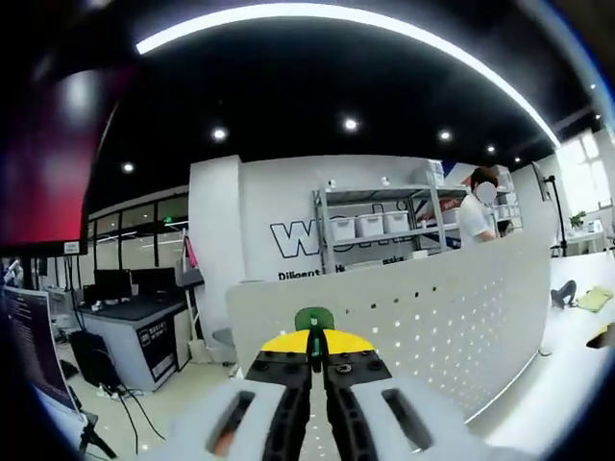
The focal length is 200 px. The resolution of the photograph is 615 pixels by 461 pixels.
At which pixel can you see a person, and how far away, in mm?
(476, 216), 1202 mm

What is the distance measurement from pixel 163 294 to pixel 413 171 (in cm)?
373.6

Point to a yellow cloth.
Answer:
[596,298]

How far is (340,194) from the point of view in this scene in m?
2.26

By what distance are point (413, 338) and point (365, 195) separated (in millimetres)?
2395

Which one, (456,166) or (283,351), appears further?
(456,166)

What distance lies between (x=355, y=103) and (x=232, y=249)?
7.822 ft

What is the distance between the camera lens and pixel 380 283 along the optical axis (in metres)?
0.19

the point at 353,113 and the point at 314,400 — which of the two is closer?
the point at 314,400

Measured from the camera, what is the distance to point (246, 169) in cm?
269.2

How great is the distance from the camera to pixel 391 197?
2.67 meters

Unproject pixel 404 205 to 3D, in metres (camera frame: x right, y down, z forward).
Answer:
(1.407, -0.464, 2.889)

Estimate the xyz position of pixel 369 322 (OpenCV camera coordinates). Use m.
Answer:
(0.056, 0.086, 0.182)

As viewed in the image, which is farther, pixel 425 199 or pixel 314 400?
pixel 425 199

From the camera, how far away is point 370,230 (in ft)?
7.08

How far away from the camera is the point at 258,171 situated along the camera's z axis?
2.71m

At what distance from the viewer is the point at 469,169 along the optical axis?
3233 mm

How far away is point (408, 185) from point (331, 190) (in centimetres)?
103.9

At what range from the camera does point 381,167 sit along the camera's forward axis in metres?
2.93
